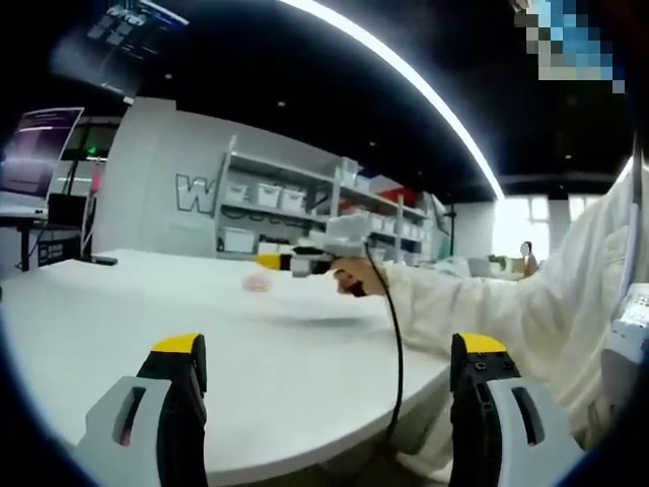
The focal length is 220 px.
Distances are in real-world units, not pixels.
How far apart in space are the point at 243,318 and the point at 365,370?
0.701 feet

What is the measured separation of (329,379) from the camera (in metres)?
0.177

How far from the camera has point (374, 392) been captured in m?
0.157

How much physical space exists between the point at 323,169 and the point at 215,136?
1.937 metres

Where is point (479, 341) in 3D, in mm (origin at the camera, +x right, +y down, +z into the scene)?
(79, 52, 83)

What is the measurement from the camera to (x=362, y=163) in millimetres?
4058

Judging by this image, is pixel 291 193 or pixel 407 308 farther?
pixel 291 193

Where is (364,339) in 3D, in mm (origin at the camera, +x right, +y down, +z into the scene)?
(54, 141, 288)

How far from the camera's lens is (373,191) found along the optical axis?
4372 millimetres

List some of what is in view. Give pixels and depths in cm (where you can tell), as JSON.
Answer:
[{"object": "white sleeve", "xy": [487, 303], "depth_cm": 21.4}, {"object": "table", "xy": [122, 315]}, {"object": "black cable", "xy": [400, 350]}, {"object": "bag", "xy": [257, 283]}]

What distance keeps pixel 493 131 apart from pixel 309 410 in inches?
146.12

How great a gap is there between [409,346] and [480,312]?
0.359 feet

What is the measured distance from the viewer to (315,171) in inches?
140.16

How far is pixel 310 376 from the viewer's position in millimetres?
180

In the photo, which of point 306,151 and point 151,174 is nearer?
point 151,174

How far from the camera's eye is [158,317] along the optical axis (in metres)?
0.229

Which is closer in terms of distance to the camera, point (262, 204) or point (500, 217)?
point (262, 204)

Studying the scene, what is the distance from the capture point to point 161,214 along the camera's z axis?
2.088 meters
